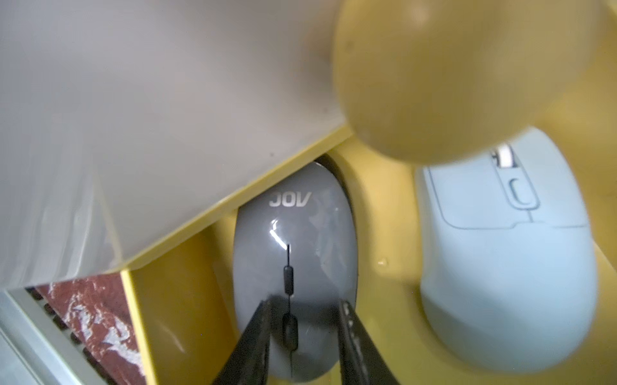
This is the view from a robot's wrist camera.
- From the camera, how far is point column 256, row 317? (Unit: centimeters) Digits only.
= 8.2
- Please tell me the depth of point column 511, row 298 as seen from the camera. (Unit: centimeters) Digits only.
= 8.4
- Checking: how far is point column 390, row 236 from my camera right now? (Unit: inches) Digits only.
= 5.0
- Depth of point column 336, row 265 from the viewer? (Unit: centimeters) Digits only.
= 9.2
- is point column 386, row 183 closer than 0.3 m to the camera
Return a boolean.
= true
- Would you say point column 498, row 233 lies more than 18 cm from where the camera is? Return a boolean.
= false
